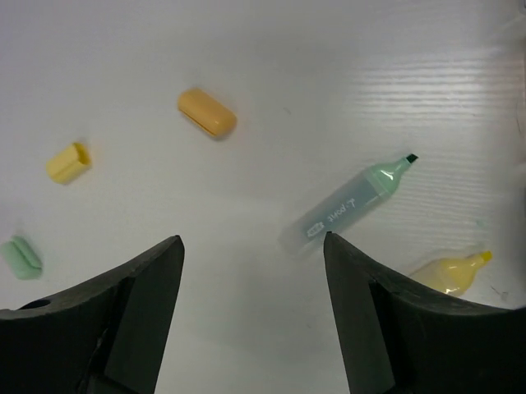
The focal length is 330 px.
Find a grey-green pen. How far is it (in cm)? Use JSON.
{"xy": [353, 203], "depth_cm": 21.0}
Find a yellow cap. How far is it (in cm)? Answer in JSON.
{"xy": [68, 162], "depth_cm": 27.9}
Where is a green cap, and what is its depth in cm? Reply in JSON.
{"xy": [20, 257], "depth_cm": 30.9}
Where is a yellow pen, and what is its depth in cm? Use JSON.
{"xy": [448, 273], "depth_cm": 19.2}
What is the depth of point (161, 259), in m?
0.113
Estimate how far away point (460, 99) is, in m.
0.193
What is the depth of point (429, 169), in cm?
20.1
